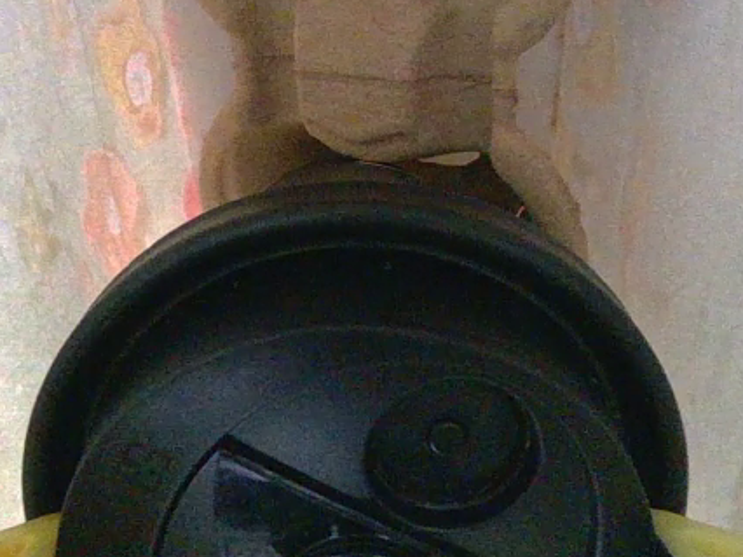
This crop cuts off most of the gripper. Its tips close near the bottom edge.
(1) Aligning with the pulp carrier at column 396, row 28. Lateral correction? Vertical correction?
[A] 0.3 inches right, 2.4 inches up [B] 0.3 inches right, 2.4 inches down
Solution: A
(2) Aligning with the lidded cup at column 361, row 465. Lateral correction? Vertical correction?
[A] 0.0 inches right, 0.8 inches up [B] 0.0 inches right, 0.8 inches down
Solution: A
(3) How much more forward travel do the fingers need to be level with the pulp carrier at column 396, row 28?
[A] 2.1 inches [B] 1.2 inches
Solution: A
